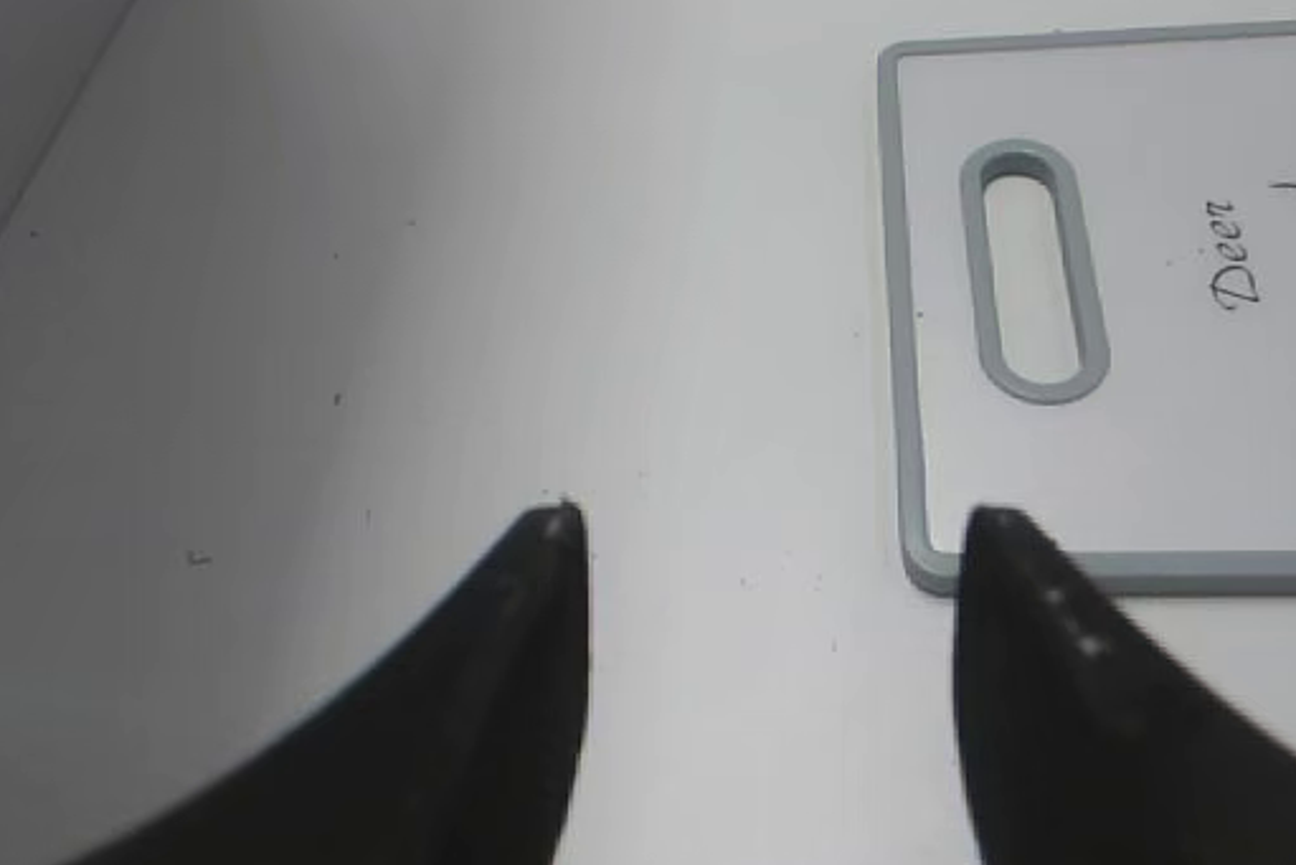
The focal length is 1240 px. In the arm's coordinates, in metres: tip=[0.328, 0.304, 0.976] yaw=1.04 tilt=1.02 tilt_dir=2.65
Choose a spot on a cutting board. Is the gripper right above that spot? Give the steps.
Cutting board: at (899, 336)
Where the gripper would land: below the picture
Gap right in the picture ≈ 0.034 m
Gap up in the picture ≈ 0.180 m
Picture right, in the arm's axes = (cos(yaw), sin(yaw)) = (cos(1.04), sin(1.04)) = (0.506, 0.862)
Picture up, in the arm's axes = (-sin(yaw), cos(yaw)) = (-0.862, 0.506)
Move = gap right * picture right + gap up * picture up = 0.034 * (0.506, 0.862) + 0.180 * (-0.862, 0.506) = (-0.138, 0.120) m
Target = tip + move = (0.328, 0.304) + (-0.138, 0.120) = (0.190, 0.424) m
Distance to move = sqrt((-0.138)^2 + 0.120^2) = 0.183 m
Lined up (within 0.02 m)? 0.183 >= 0.02, so no
